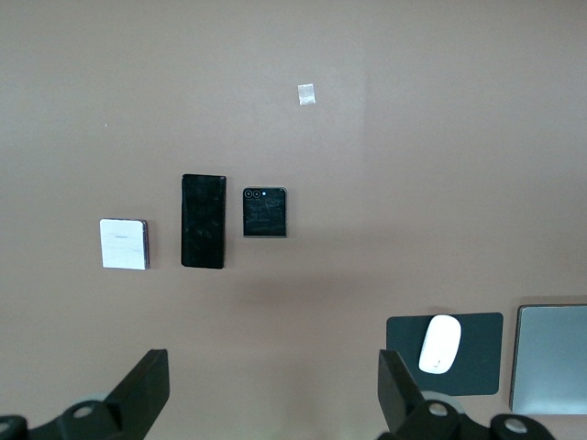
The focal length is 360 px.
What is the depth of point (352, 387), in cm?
65.1
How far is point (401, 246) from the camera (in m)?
0.60
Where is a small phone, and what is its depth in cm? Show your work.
Pixel: (263, 203)
Edge pixels: (265, 187), (265, 236)
Size in the image = 236 - 187 = 49 px
Physical size ≈ 8.3 cm
Distance = focal length * physical size / size in the image = 360 * 8.3 / 49 = 61.0 cm
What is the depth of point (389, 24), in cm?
53.8
